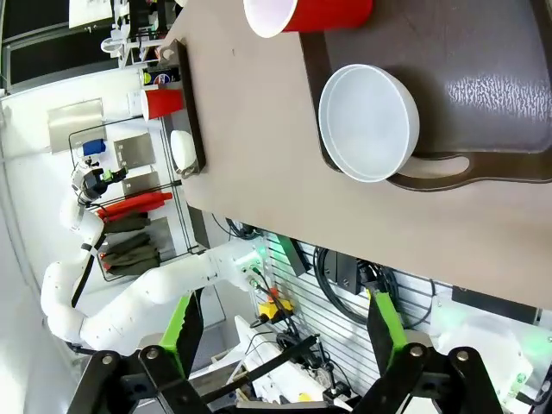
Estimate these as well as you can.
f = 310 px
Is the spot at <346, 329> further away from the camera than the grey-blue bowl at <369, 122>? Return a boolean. true
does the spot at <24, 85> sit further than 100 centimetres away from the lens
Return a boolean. true
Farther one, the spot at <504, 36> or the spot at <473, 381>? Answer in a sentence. Ranking the spot at <504, 36> and the spot at <473, 381> by depth, the farther comes out as the spot at <504, 36>.
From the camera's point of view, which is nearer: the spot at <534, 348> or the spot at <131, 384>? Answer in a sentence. Checking the spot at <534, 348> against the spot at <131, 384>, the one with less depth is the spot at <131, 384>.
